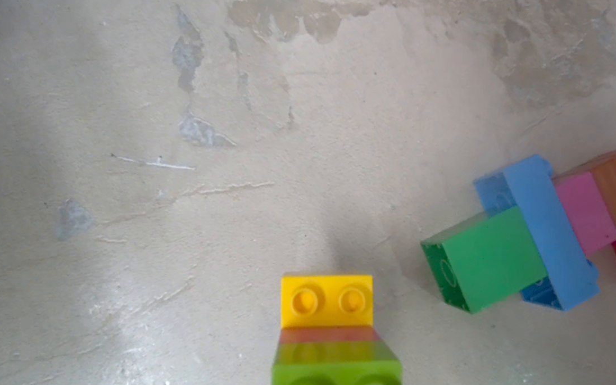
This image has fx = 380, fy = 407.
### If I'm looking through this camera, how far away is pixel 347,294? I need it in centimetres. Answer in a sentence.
From the viewpoint of this photo, pixel 347,294 is 11.5 cm away.

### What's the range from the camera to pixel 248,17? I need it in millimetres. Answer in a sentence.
Pixel 248,17 is at a depth of 206 mm.

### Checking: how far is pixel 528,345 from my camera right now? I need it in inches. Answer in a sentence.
Pixel 528,345 sits 7.3 in from the camera.

